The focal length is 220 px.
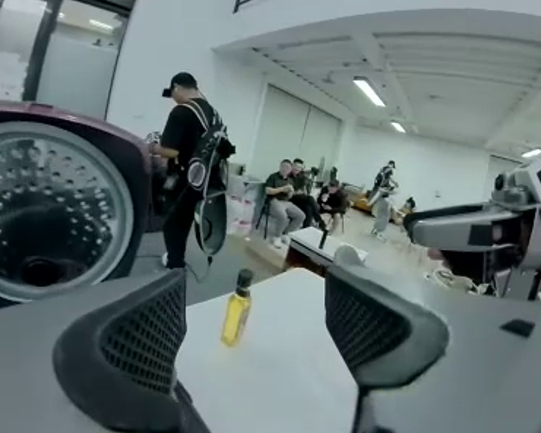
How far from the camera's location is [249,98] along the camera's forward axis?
322.7cm

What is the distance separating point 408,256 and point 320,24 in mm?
4025

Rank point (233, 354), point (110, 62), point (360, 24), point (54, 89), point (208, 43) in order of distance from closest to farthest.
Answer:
1. point (233, 354)
2. point (360, 24)
3. point (54, 89)
4. point (110, 62)
5. point (208, 43)

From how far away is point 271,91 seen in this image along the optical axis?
351.1cm

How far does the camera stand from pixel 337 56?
2.442 meters

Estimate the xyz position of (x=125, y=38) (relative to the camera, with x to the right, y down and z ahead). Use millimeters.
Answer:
(-1733, -2007, 1722)

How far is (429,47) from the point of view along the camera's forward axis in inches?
62.83

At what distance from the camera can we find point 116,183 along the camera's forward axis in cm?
21.6

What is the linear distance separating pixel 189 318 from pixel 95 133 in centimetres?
52.7

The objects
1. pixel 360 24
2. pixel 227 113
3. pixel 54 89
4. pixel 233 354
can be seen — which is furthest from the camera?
pixel 227 113

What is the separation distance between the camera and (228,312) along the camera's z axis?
1.615ft

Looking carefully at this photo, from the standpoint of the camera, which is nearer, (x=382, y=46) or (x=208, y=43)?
(x=382, y=46)

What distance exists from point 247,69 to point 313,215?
2.625 metres

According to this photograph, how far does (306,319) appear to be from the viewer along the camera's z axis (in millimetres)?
671

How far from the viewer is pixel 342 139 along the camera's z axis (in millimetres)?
5006

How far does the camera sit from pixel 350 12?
119.7 centimetres

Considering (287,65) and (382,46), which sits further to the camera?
(287,65)

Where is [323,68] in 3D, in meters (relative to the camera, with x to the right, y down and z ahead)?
(0.914, -2.350, 2.992)

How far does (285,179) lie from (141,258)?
2418mm

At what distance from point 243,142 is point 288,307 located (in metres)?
3.243

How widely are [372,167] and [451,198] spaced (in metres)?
1.991

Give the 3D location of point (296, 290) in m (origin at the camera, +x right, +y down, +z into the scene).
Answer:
(0.091, 0.264, 0.798)

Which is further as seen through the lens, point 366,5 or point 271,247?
point 271,247
